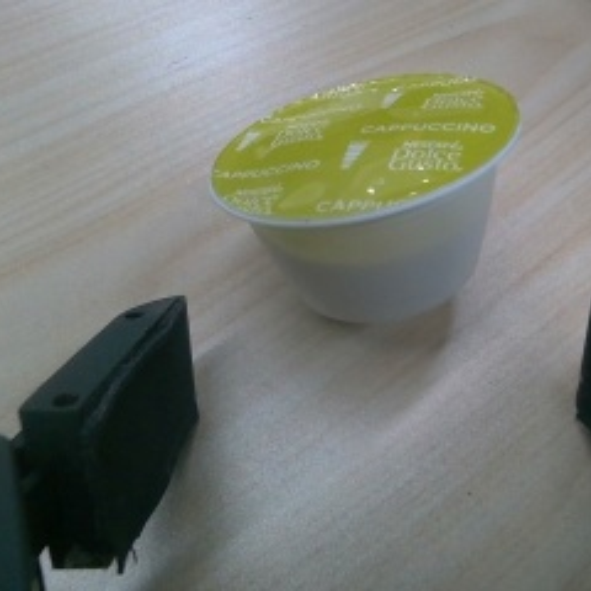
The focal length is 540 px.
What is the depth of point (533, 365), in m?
0.11
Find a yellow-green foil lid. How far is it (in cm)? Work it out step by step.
Pixel: (380, 141)
Endpoints: (213, 180), (517, 120)
Apparent size = √((517 − 213)² + (180 − 120)²) = 310 px
True size ≈ 5.1 cm
Depth = focal length × true size / apparent size = 540 × 5.1 / 310 = 8.9 cm
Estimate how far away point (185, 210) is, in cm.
13.0
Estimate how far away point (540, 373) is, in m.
0.11
